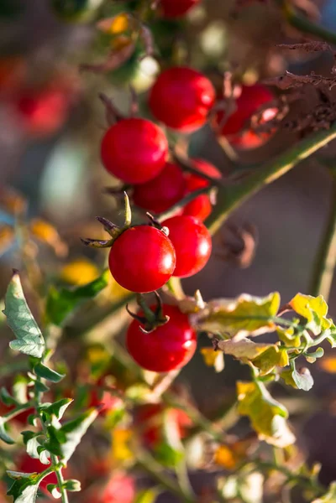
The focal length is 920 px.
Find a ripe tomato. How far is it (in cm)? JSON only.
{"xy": [163, 342], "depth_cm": 33.3}
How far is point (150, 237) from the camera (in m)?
0.309
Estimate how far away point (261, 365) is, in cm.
31.1
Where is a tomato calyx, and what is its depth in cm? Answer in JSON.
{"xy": [149, 314], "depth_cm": 33.0}
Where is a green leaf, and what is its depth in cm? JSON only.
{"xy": [239, 315], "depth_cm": 31.7}
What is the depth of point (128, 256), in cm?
30.8
